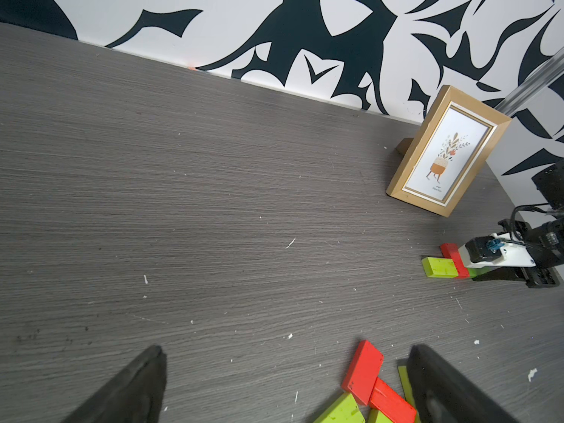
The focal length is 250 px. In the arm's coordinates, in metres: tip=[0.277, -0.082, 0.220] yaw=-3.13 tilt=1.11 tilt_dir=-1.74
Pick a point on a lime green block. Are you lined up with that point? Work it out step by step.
Lime green block: pixel (340, 421)
Spot straight below the gripper: (212, 388)
Offset right in the picture ≈ 0.135 m
Offset up in the picture ≈ -0.026 m
Picture right, in the arm's axes = (cos(yaw), sin(yaw)) = (cos(-3.13), sin(-3.13)) = (-1.000, -0.012)
Picture up, in the arm's axes = (-sin(yaw), cos(yaw)) = (0.012, -1.000)
Move = offset right × picture right + offset up × picture up = 0.135 × (-1.000, -0.012) + (-0.026) × (0.012, -1.000) = (-0.135, 0.024) m
Target = tip + move = (0.277, -0.082) + (-0.135, 0.024) = (0.142, -0.058) m
Length of the move = √((-0.135)² + 0.024²) = 0.137 m
Lined up (within 0.02 m)? 0.137 ≥ 0.02, so no
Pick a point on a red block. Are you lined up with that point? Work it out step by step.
Red block: pixel (365, 366)
Spot straight below the gripper: (212, 388)
Offset right in the picture ≈ 0.175 m
Offset up in the picture ≈ 0.024 m
Picture right, in the arm's axes = (cos(yaw), sin(yaw)) = (cos(-3.13), sin(-3.13)) = (-1.000, -0.012)
Picture up, in the arm's axes = (-sin(yaw), cos(yaw)) = (0.012, -1.000)
Move = offset right × picture right + offset up × picture up = 0.175 × (-1.000, -0.012) + 0.024 × (0.012, -1.000) = (-0.175, -0.026) m
Target = tip + move = (0.277, -0.082) + (-0.175, -0.026) = (0.102, -0.108) m
Length of the move = √((-0.175)² + (-0.026)²) = 0.177 m
Lined up (within 0.02 m)? 0.177 ≥ 0.02, so no
